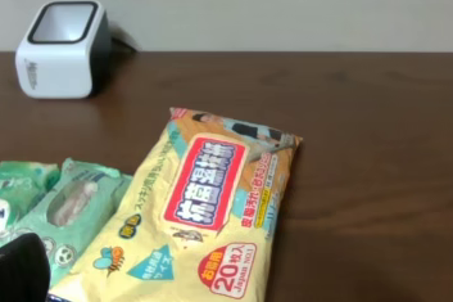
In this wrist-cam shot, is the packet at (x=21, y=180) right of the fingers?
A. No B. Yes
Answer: A.
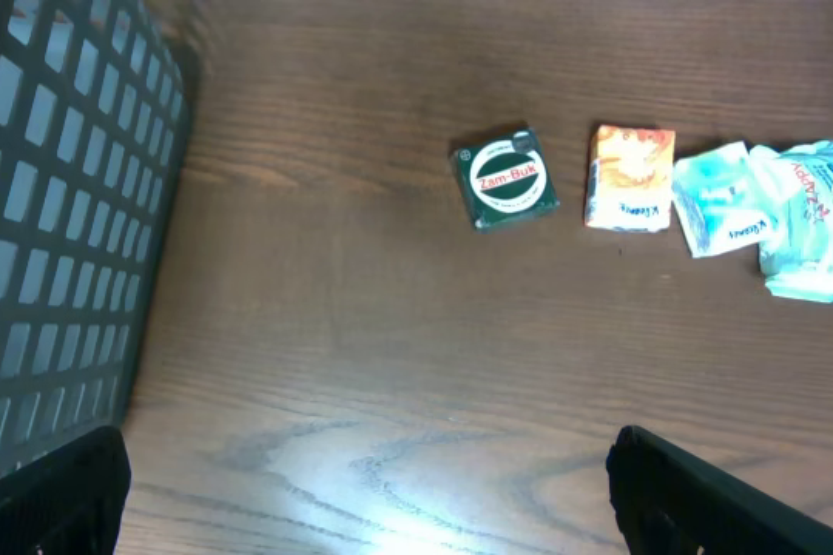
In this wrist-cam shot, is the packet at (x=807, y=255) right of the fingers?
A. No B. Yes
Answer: B.
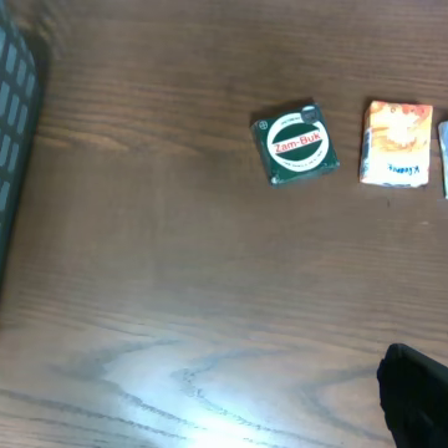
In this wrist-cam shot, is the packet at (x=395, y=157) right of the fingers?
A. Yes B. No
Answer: A.
